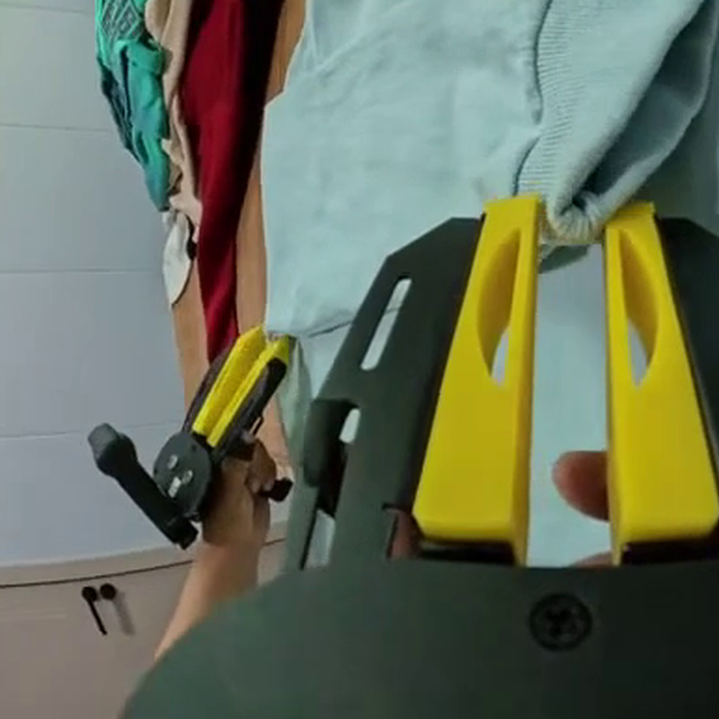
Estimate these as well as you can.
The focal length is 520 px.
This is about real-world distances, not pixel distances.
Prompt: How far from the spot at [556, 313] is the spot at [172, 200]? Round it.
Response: around 116 centimeters

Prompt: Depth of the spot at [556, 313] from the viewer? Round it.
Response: around 24 centimeters

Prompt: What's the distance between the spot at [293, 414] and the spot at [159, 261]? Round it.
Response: around 189 centimeters

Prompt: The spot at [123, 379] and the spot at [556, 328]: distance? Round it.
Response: around 228 centimeters

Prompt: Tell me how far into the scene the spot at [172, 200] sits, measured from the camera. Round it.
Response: around 121 centimeters

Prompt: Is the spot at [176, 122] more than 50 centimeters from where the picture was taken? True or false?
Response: true

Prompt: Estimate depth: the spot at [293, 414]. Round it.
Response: around 66 centimeters

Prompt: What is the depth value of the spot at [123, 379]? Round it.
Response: around 224 centimeters

